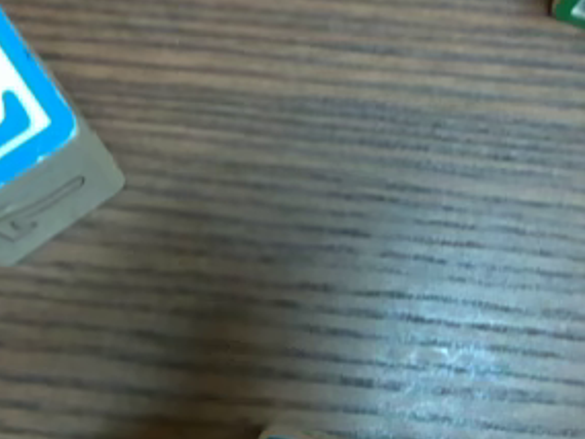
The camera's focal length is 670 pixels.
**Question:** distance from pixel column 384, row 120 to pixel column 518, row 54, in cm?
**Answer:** That's roughly 3.2 cm.

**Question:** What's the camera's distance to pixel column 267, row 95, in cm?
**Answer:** 14.0 cm or so.

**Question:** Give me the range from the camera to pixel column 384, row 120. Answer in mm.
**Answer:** Maybe 139 mm.

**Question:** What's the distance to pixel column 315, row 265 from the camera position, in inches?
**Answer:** 5.2 in.

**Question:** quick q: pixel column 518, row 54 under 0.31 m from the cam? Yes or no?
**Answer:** yes

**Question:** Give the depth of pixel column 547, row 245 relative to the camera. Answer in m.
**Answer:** I'd estimate 0.132 m.

